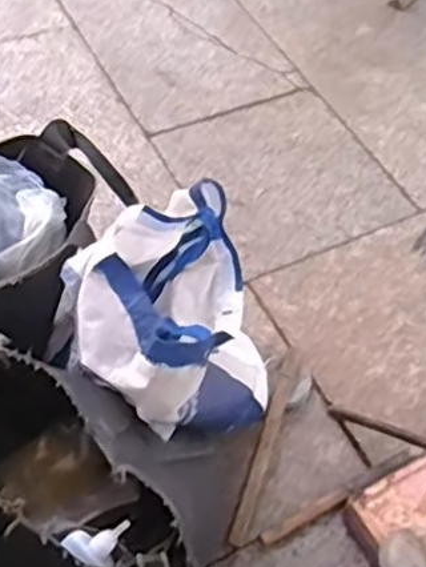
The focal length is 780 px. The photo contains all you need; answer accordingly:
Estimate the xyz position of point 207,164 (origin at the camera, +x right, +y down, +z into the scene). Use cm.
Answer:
(-0.8, -16.9, 109.6)

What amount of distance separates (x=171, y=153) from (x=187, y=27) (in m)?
0.276

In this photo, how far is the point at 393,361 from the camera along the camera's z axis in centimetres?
95.1

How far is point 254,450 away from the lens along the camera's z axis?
0.850m

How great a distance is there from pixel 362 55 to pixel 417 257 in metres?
0.404

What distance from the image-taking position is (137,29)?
1.230 m

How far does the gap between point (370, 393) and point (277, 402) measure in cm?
12.3

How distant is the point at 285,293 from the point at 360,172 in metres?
0.239

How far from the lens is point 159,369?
2.094 ft

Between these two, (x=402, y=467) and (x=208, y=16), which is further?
(x=208, y=16)

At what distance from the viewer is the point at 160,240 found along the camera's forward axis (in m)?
0.757

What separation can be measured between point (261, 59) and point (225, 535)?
74.0cm

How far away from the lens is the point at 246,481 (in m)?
0.838

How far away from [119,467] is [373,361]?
1.421ft

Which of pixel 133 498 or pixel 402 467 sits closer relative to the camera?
pixel 133 498

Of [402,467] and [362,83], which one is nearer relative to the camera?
[402,467]

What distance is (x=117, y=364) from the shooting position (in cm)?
66.6

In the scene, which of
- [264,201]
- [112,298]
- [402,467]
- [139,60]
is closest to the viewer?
[112,298]

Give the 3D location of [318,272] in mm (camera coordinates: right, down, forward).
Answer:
(137, -15, 1013)

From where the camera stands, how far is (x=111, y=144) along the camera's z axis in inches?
43.23

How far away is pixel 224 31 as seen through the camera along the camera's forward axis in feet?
4.109

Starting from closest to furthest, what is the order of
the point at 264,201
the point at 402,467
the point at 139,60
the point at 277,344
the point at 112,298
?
the point at 112,298 < the point at 402,467 < the point at 277,344 < the point at 264,201 < the point at 139,60

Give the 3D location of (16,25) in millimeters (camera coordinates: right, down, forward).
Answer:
(-310, -407, 1211)
